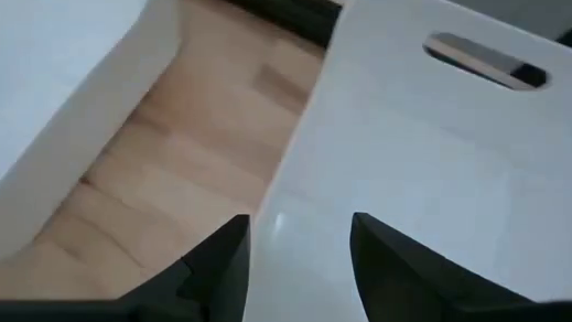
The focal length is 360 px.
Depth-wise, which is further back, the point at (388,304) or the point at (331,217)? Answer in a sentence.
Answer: Between the point at (388,304) and the point at (331,217), the object deeper in the scene is the point at (331,217).
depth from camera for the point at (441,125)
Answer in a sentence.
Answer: The distance from the camera to the point at (441,125) comes out to 235 mm.
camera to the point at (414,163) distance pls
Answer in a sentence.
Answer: Looking through the camera, the point at (414,163) is about 227 mm away.
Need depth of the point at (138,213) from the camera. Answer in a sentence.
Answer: From the viewpoint of this photo, the point at (138,213) is 201 mm away.
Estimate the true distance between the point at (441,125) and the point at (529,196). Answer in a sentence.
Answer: The point at (529,196) lies at a distance from the point at (441,125) of about 69 mm.
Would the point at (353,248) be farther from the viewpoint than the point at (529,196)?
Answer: No.
